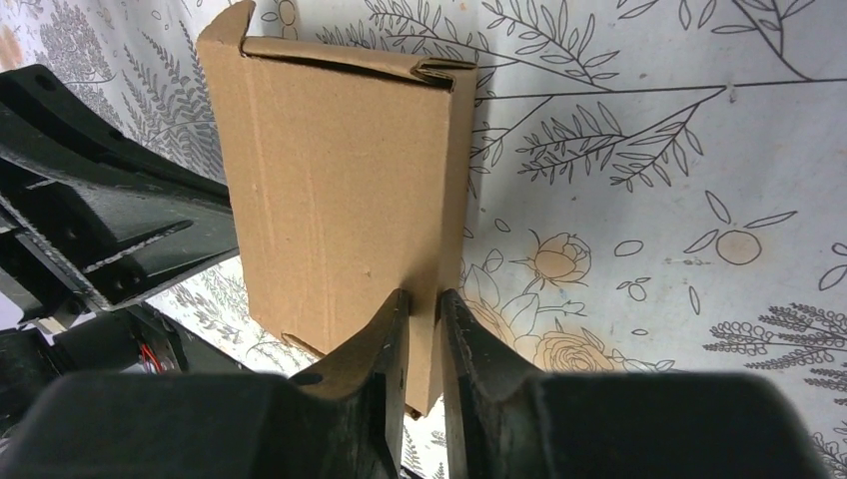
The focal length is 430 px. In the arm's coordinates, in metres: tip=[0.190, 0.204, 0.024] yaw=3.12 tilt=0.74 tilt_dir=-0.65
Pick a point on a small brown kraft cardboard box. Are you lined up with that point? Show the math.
Small brown kraft cardboard box: at (345, 120)
Going straight down, the gripper lands at: (425, 297)
Offset right in the image ~ -0.021 m
Offset up in the image ~ 0.060 m
Image right, in the arm's axes = (cos(yaw), sin(yaw)) = (cos(3.12), sin(3.12)) = (-1.000, 0.022)
Image up, in the arm's axes = (-sin(yaw), cos(yaw)) = (-0.022, -1.000)
Move = offset right * image right + offset up * image up = -0.021 * (-1.000, 0.022) + 0.060 * (-0.022, -1.000) = (0.020, -0.060) m
New position = tip + move = (0.190, 0.204) + (0.020, -0.060) = (0.210, 0.144) m
Distance to move = sqrt(0.020**2 + (-0.060)**2) = 0.063 m
Lined up (within 0.02 m)? 0.063 >= 0.02, so no
